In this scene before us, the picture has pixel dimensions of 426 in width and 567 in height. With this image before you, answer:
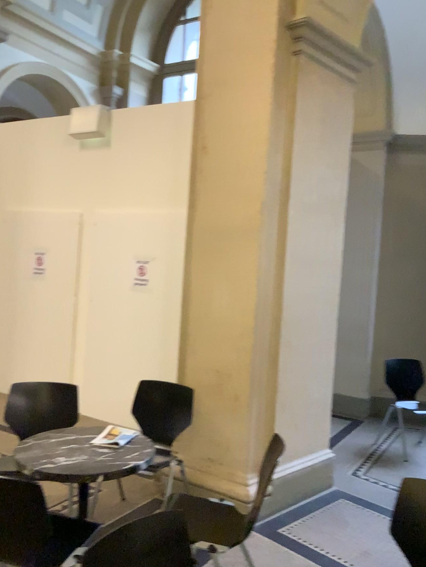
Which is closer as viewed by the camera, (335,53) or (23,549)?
(23,549)

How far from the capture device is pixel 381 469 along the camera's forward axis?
4.27 m

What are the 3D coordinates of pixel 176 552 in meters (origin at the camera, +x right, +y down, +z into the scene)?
(-0.11, 0.85, 1.66)

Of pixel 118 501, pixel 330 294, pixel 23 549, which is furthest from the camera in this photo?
pixel 330 294

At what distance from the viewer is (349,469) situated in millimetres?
4236

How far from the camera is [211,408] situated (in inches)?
138

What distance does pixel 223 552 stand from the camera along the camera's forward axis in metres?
2.92

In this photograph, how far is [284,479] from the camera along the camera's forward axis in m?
3.55

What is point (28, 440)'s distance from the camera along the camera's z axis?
2588mm

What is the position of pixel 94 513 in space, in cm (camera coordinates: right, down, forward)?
(-74, 143, 325)

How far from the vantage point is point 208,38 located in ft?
11.9

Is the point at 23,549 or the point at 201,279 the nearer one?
the point at 23,549

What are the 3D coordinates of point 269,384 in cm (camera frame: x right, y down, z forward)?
(38, 68, 349)

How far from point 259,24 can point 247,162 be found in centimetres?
87

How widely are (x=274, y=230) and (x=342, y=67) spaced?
1.31 meters

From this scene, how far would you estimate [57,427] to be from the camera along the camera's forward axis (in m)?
3.15

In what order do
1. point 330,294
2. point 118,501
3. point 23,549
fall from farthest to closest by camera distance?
point 330,294 > point 118,501 > point 23,549

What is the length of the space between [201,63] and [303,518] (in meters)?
3.16

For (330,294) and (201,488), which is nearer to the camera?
(201,488)

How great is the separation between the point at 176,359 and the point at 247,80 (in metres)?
2.45

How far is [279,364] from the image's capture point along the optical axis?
3.57 m

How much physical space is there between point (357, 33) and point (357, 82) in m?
0.33

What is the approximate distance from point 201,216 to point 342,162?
3.74 feet
